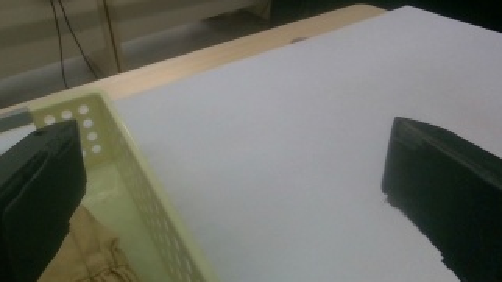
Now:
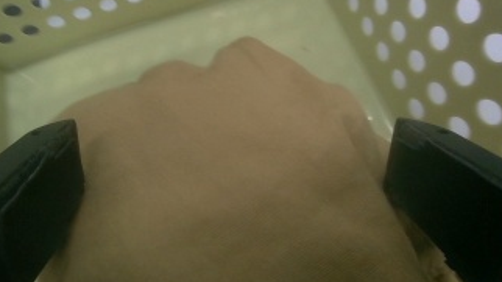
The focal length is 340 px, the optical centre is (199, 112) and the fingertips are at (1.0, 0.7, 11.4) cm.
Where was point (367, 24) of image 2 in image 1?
[140, 195]
